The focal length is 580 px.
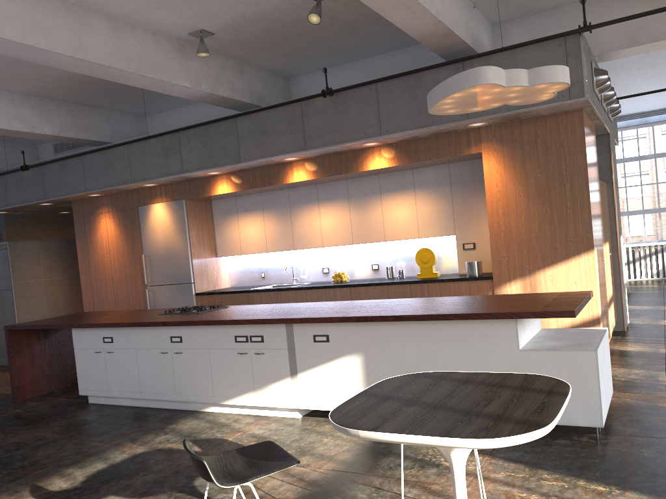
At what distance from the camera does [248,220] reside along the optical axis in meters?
8.69

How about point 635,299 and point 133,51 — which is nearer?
point 133,51

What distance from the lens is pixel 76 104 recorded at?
27.6 ft

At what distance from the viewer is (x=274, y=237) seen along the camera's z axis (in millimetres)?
8483

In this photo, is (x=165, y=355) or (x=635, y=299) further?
(x=635, y=299)

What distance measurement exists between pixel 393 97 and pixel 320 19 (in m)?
1.29

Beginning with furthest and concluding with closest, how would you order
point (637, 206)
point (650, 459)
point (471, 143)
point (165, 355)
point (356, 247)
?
point (637, 206)
point (356, 247)
point (471, 143)
point (165, 355)
point (650, 459)

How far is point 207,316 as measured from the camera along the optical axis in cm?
586

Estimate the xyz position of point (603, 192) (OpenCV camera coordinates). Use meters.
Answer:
(3.13, -0.89, 7.33)

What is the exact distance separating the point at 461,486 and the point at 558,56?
15.1ft

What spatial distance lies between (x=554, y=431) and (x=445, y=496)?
1.34m

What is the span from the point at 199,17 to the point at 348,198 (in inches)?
118

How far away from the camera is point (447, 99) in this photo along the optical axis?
15.3 feet

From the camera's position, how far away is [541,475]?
362cm

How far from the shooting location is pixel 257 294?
8.02m

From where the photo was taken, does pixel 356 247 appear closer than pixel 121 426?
No

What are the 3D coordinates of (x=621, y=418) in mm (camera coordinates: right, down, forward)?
(2069, 1224, 4513)

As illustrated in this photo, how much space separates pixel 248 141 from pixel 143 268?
9.81 feet

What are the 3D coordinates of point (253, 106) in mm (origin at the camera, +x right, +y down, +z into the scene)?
(-1354, -2038, 7522)

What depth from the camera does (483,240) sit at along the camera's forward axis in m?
7.04

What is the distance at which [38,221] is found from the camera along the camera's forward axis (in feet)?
34.5

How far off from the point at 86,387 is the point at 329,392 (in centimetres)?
328

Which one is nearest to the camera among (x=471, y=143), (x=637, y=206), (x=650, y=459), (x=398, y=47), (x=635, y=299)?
(x=650, y=459)
